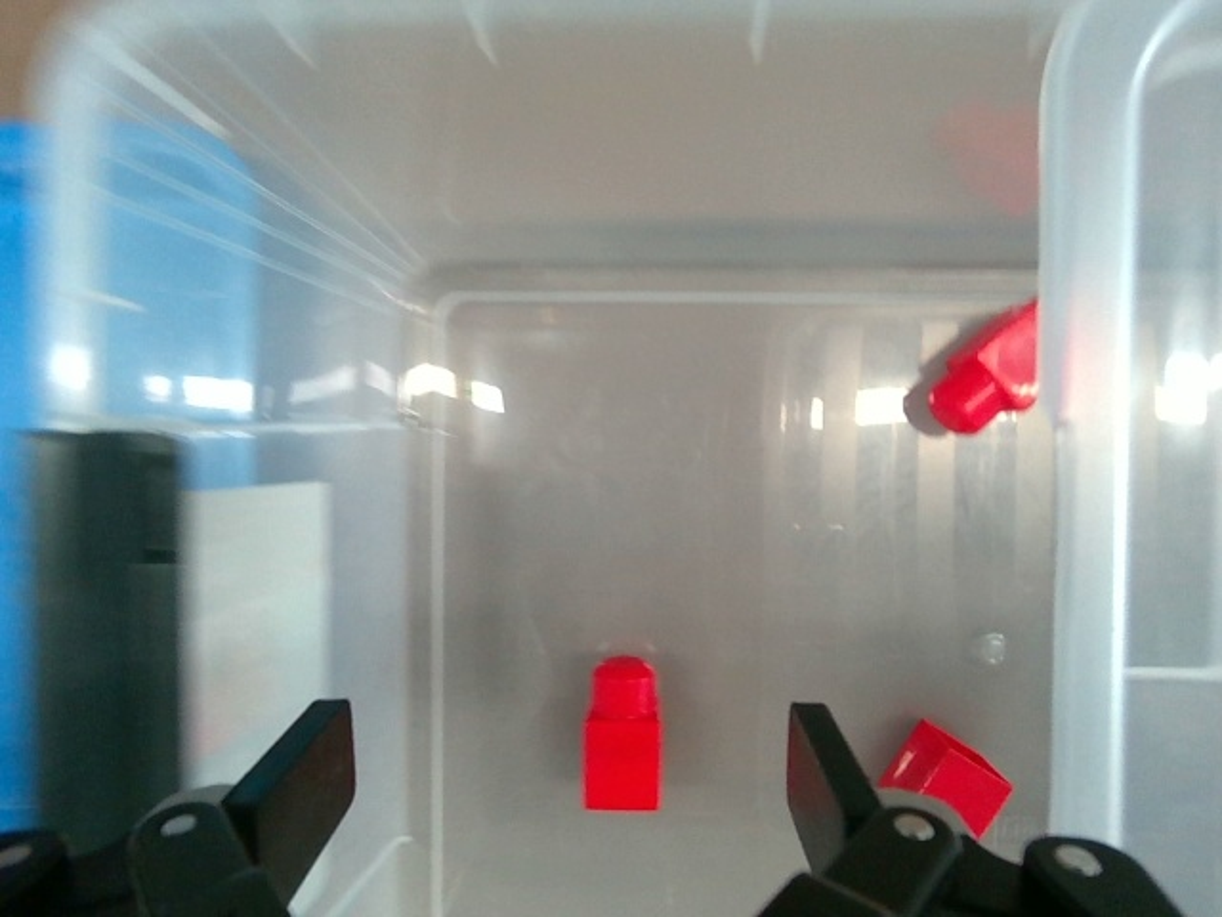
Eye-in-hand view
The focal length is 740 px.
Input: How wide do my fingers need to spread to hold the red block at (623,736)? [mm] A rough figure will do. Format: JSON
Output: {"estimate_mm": 31}
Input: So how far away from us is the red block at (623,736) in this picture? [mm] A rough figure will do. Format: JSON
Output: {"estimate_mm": 295}
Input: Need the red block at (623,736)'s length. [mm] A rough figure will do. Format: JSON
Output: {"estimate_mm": 61}
